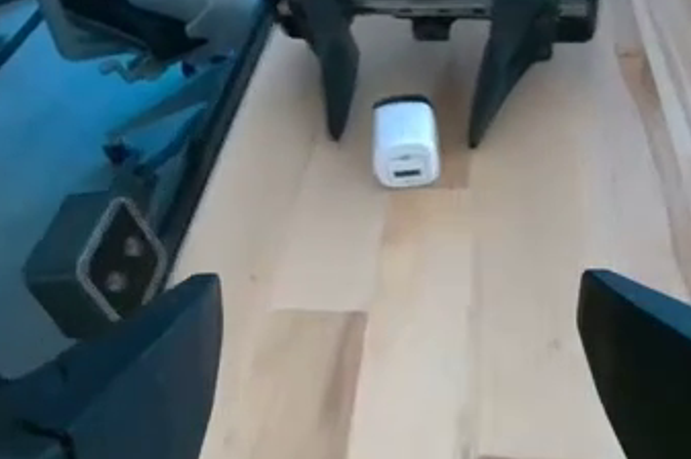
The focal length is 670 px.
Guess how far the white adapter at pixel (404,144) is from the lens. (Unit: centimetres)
I'd say 30.1 centimetres.
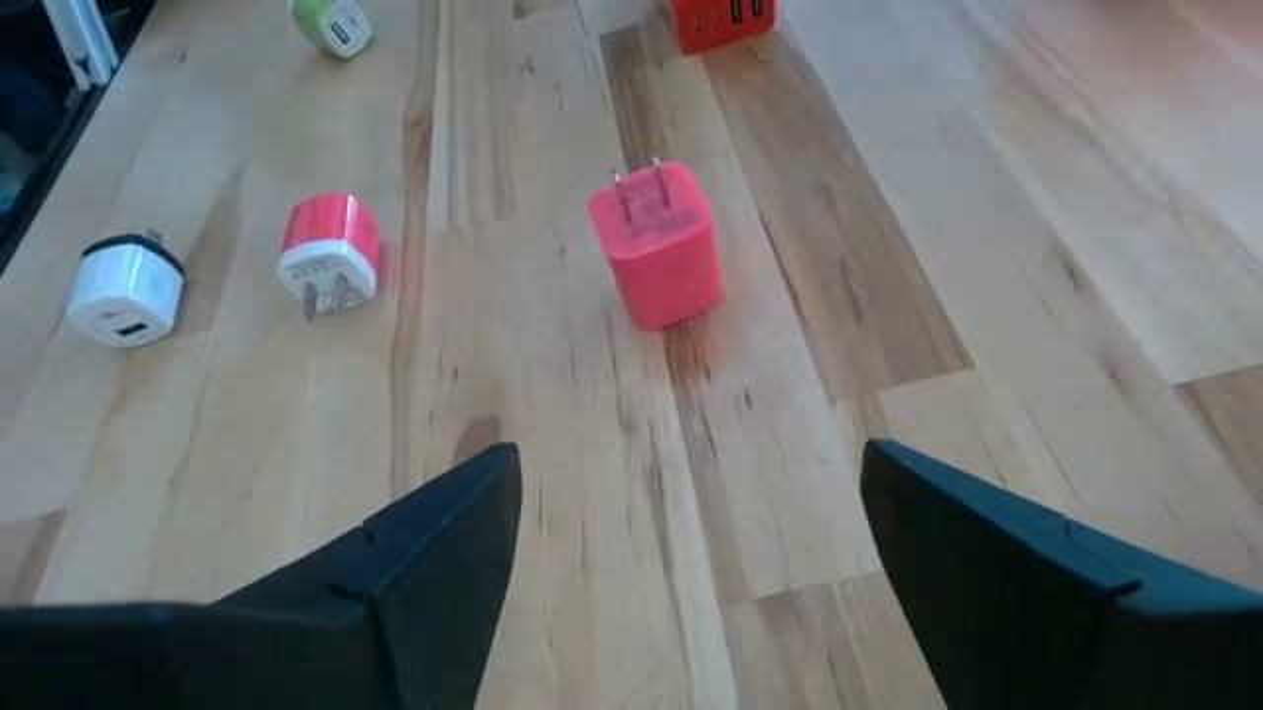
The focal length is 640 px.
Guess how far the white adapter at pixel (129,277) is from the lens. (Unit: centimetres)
I'd say 25.0 centimetres.
